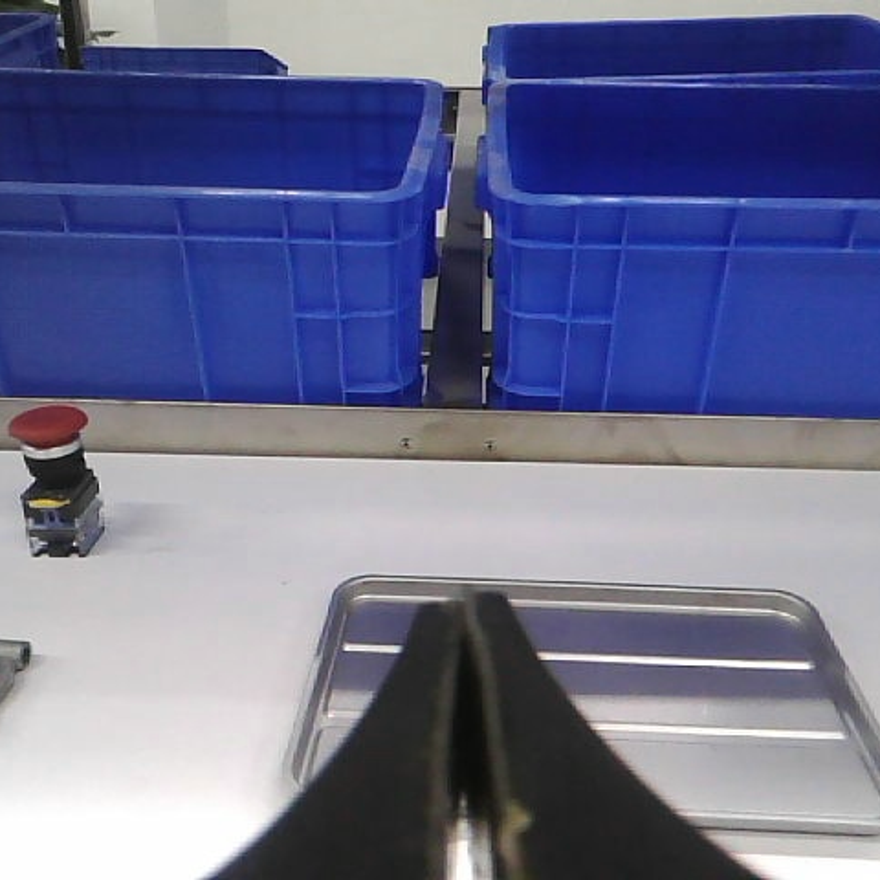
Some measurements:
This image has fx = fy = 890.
I need to center on the tray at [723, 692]. Shift left or right?
Right

Distance the end effector must still advance to come level with the tray?
0.223m

